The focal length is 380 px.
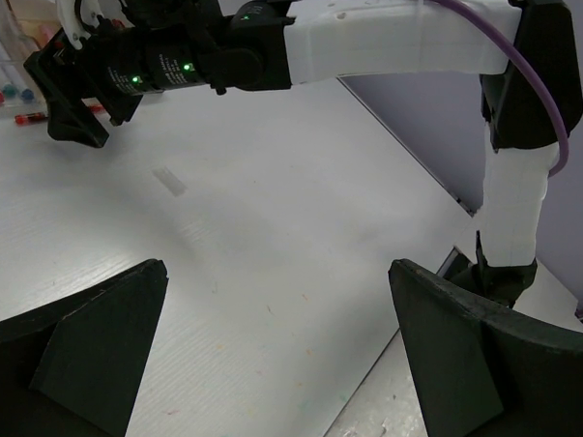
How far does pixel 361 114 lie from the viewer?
2.577 ft

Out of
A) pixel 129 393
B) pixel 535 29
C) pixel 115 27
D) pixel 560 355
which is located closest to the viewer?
pixel 560 355

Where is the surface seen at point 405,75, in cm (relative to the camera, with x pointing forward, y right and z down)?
(79.5, 23.9, -29.9)

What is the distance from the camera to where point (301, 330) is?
0.45 metres

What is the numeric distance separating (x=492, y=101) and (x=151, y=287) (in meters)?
0.33

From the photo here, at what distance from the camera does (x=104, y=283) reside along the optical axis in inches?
4.50

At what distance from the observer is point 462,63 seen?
31.2 centimetres

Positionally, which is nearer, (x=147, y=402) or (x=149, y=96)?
(x=147, y=402)

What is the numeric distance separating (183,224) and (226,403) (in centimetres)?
20.4

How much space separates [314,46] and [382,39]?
0.181 feet

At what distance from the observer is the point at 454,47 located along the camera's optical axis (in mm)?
305

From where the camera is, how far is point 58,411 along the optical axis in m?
0.08

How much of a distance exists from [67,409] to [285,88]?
0.31 m

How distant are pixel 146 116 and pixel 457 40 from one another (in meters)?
0.39

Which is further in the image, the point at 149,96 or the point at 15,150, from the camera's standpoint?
the point at 149,96

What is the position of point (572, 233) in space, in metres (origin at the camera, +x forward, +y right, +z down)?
(0.722, 0.543, 0.029)

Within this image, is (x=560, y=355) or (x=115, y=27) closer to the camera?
(x=560, y=355)

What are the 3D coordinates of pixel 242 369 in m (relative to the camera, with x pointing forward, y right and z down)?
(0.388, -0.051, 0.157)

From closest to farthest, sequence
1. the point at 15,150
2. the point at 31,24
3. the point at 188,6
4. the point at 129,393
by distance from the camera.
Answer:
1. the point at 129,393
2. the point at 188,6
3. the point at 15,150
4. the point at 31,24

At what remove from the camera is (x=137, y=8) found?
0.31 metres

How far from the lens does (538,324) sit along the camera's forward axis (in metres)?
0.08

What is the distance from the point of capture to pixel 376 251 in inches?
22.87

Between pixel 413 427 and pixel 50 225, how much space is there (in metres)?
0.46
